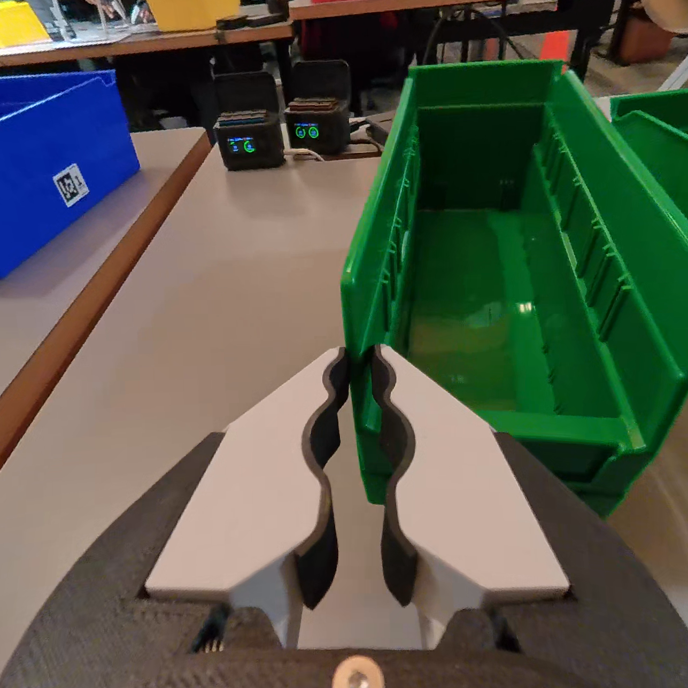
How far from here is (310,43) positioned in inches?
70.98

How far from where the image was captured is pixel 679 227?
0.14m

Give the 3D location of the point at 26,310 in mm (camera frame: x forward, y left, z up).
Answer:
(364, 251, 23)

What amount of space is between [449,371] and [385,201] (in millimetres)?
104

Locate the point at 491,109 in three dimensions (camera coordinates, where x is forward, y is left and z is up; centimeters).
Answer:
(33.3, -11.0, 16.9)

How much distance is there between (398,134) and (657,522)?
0.740 ft

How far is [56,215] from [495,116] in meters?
0.42

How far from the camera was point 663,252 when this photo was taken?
0.14 metres

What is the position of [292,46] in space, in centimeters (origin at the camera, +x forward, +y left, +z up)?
(197.5, 20.3, 122.1)

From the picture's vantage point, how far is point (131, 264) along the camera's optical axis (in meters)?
0.46

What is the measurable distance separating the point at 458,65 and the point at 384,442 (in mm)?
318

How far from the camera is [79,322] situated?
0.36 meters

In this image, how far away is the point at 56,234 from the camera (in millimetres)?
468

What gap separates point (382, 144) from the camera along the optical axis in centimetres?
60.7

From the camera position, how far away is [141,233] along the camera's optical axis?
1.584ft

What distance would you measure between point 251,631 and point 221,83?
2.108 ft

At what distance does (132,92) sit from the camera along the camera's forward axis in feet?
6.21

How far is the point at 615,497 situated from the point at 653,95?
31.8 centimetres
